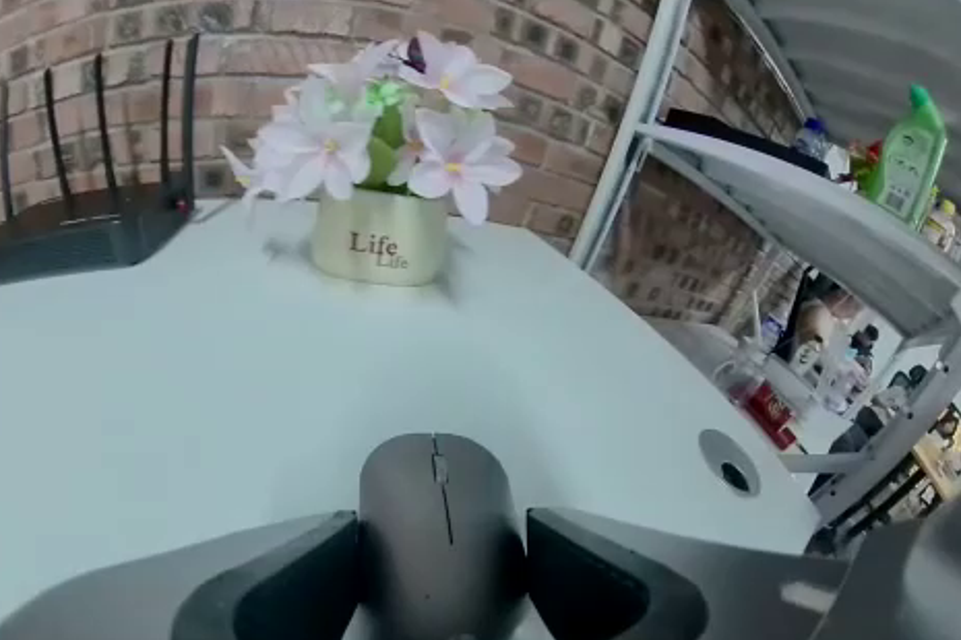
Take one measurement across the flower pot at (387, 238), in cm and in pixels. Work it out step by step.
Actual span ≈ 7.3 cm
Edge pixels: (375, 281), (385, 192)
Span in the image = sqrt((385 - 375)^2 + (281 - 192)^2) = 90 px
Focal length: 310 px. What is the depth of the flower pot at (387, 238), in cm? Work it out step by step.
Distance = focal length * actual span / span in the image = 310 * 7.3 / 90 = 25.1 cm
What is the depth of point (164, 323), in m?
0.17
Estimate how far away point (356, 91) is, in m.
0.16
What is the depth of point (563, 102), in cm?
43.3
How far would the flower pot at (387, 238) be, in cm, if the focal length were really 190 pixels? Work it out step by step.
Distance = focal length * actual span / span in the image = 190 * 7.3 / 90 = 15.4 cm
